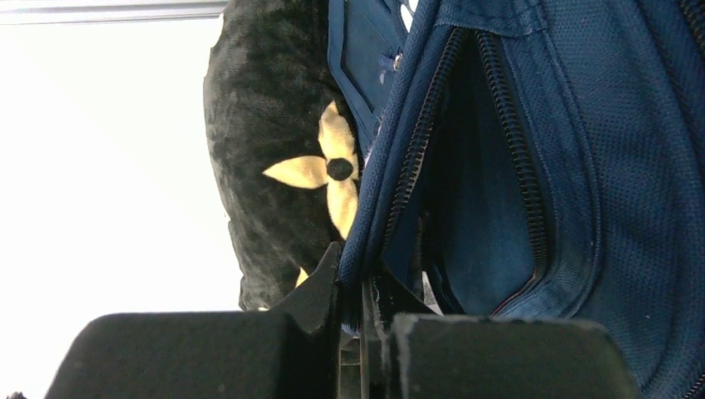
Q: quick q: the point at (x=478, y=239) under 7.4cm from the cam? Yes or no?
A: No
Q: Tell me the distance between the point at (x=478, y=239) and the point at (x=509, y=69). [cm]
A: 9.1cm
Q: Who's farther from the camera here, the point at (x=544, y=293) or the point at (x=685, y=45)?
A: The point at (x=544, y=293)
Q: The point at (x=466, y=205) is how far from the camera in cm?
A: 18.0cm
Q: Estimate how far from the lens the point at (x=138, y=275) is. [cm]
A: 65.6cm
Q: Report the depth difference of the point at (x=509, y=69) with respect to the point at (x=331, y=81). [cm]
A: -29.0cm
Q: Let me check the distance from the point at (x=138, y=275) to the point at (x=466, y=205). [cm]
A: 67.3cm
